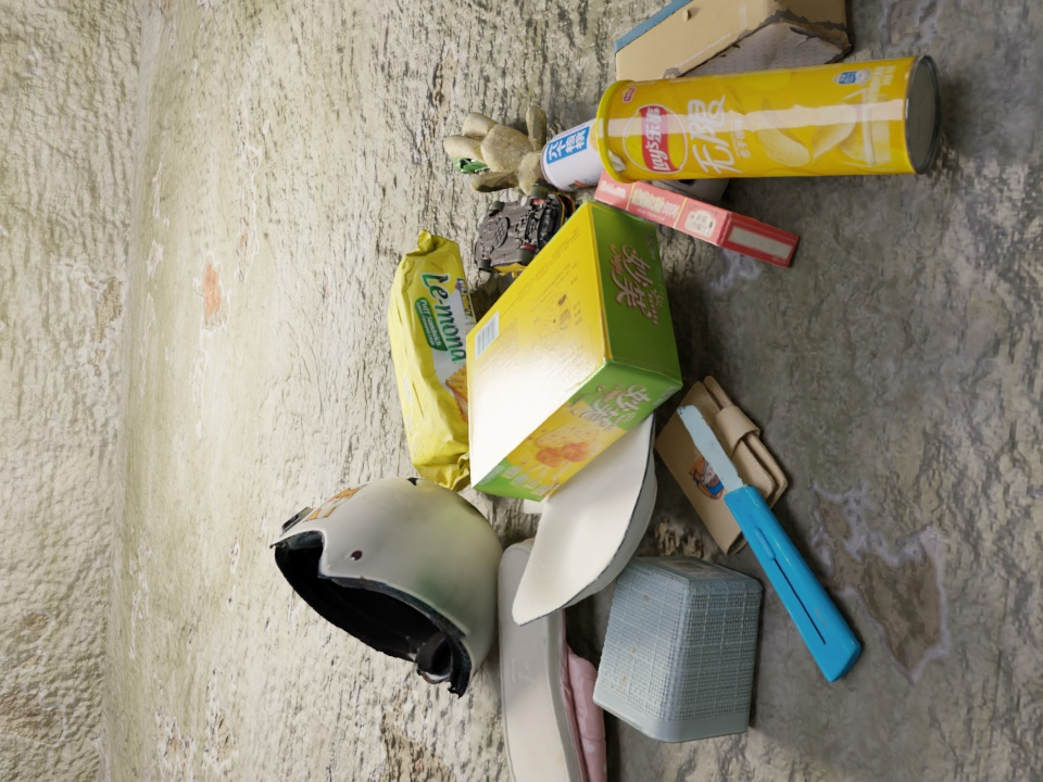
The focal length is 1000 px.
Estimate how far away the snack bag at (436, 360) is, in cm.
102.5
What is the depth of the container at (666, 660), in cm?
72.7
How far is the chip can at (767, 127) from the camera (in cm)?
64.6
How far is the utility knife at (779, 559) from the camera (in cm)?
69.2
